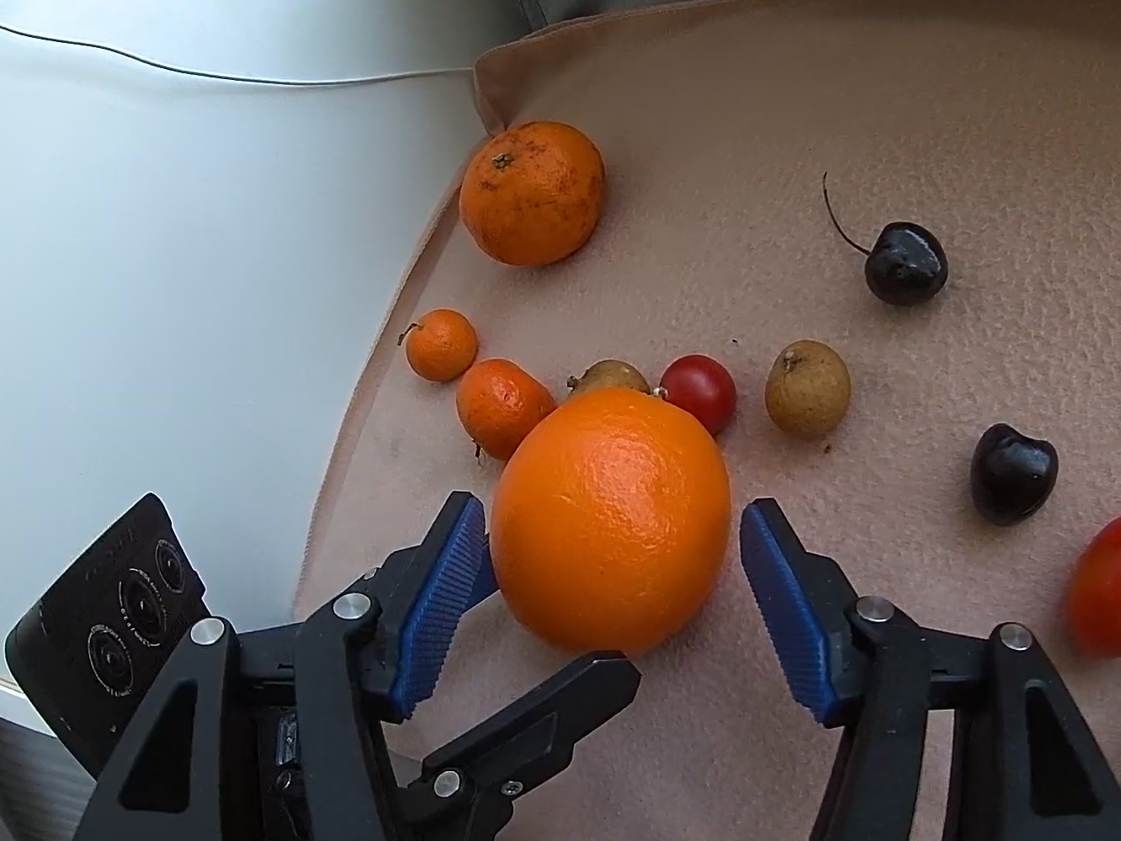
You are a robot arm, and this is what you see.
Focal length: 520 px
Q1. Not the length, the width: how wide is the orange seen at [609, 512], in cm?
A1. 5.8cm

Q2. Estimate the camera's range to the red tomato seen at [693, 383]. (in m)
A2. 0.155m

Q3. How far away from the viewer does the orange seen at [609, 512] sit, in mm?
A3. 110mm

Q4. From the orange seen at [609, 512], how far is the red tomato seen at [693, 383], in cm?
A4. 5.9cm

